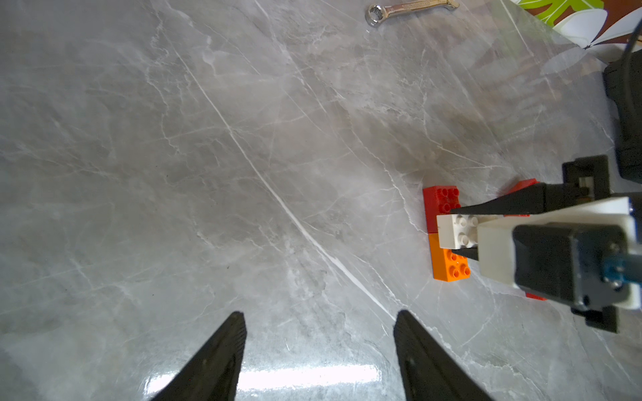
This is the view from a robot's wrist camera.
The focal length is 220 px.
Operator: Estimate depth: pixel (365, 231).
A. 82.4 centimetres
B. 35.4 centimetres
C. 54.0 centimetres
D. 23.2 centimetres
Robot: D
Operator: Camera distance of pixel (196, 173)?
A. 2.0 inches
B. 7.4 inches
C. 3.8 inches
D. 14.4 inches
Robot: B
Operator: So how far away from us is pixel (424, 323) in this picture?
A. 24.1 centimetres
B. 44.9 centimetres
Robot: A
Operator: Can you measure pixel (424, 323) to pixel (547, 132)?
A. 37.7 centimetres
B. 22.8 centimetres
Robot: A
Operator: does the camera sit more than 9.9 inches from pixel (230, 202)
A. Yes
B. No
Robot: B
